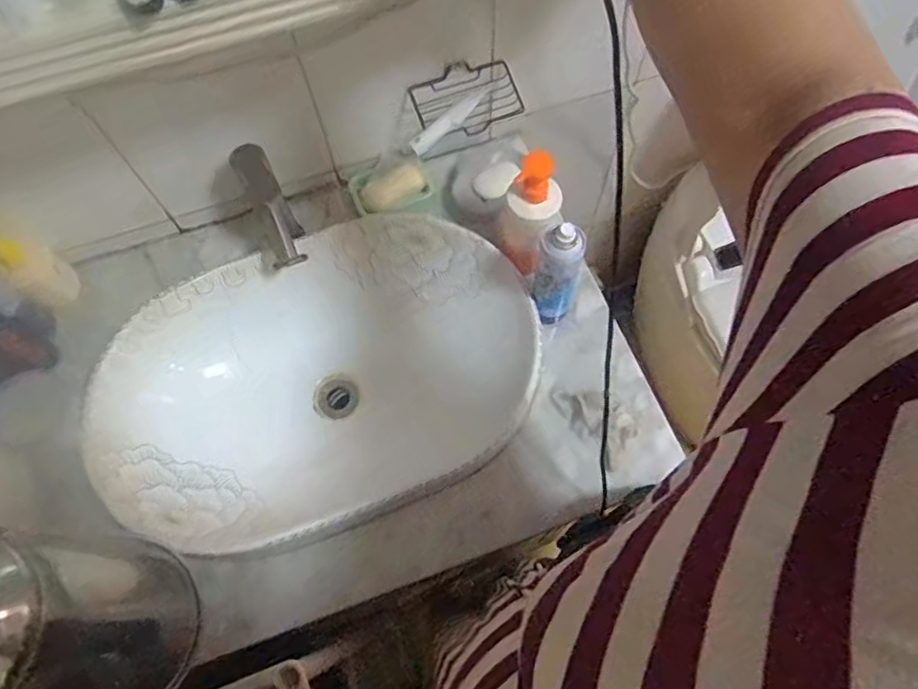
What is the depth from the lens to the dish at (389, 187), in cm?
91.5
